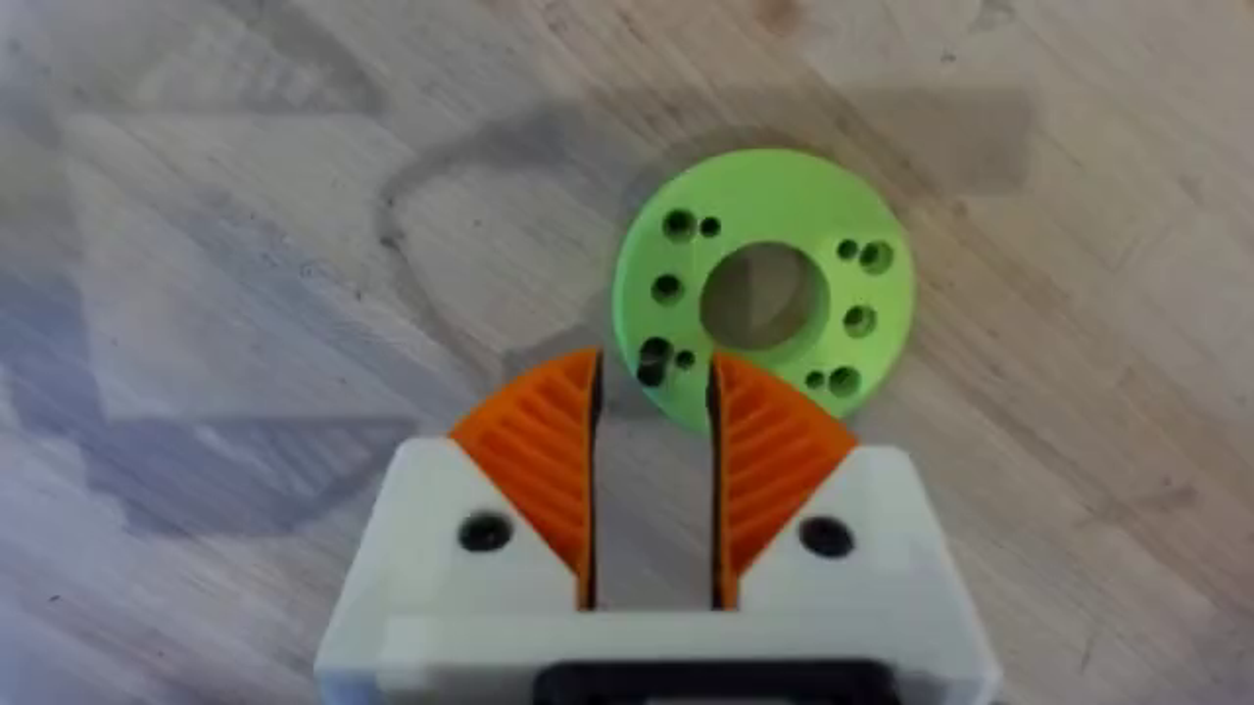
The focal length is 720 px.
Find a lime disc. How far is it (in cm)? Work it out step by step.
Position in the image: (772, 196)
Edge pixels: (612, 299), (913, 273)
Apparent size = √((913 − 612)² + (299 − 273)²) = 302 px
True size ≈ 8.6 cm
Depth = focal length × true size / apparent size = 720 × 8.6 / 302 = 20.5 cm
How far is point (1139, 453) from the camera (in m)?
0.243
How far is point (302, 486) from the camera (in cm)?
24.2
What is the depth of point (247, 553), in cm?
24.8
